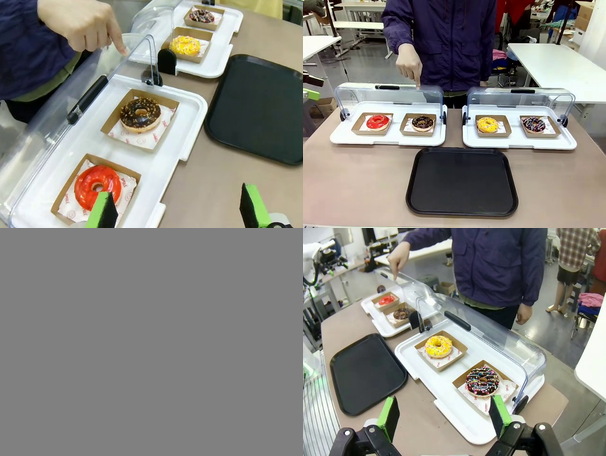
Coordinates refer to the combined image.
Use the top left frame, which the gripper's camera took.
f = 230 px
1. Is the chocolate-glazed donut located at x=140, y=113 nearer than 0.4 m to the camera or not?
No
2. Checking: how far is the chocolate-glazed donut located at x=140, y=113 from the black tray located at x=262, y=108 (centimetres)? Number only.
30
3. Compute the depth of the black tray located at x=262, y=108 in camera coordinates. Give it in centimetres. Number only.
54
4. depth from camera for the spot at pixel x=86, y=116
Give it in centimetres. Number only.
57
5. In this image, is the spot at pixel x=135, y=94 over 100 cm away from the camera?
No
